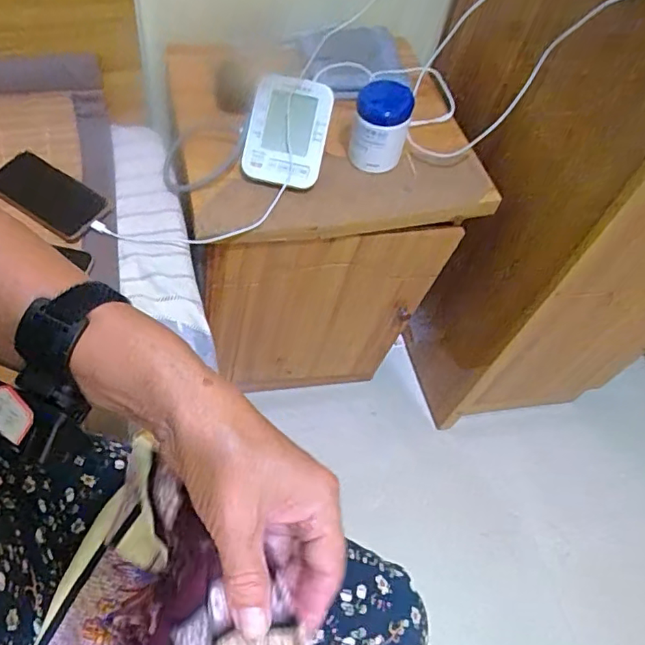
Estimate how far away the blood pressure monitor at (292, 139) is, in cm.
70.3
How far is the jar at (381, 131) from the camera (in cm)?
71.6
